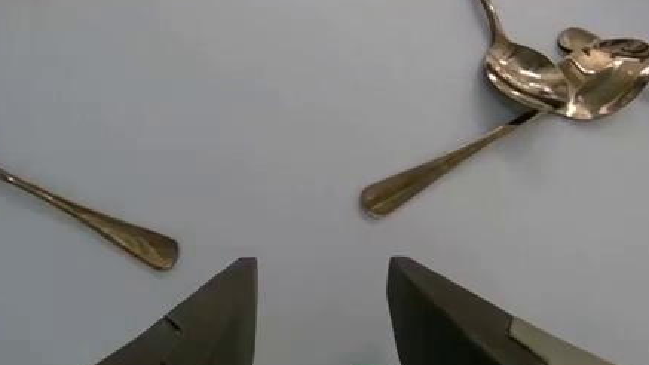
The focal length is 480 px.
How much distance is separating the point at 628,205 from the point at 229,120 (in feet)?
0.70

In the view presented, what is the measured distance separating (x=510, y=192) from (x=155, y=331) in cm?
22.7

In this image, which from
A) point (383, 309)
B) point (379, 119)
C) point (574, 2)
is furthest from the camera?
point (574, 2)

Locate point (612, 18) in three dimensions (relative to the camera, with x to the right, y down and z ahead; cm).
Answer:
(16.9, -9.6, 29.8)

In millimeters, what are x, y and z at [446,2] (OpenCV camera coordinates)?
(72, -107, 297)

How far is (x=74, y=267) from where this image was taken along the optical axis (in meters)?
0.23

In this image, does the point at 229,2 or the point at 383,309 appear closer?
the point at 383,309

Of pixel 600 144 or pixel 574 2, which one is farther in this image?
pixel 574 2

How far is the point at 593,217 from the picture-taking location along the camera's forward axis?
256mm

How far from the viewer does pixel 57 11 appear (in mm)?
281

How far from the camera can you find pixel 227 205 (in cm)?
24.8

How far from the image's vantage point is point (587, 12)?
0.980ft

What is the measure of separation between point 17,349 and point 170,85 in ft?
0.52

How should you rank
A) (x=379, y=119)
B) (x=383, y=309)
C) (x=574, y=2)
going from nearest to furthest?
(x=383, y=309)
(x=379, y=119)
(x=574, y=2)

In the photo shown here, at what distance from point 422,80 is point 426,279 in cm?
20.2

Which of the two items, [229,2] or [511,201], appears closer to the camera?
[511,201]

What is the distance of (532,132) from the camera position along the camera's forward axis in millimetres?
270

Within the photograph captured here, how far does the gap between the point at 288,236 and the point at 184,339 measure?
0.587 ft

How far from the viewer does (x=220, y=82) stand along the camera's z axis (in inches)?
10.67

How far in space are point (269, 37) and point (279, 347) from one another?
6.81 inches

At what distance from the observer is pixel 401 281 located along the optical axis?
0.322 feet

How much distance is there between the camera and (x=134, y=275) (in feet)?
0.76

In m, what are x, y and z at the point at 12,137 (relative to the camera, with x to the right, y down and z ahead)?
(-0.171, -0.025, 0.253)
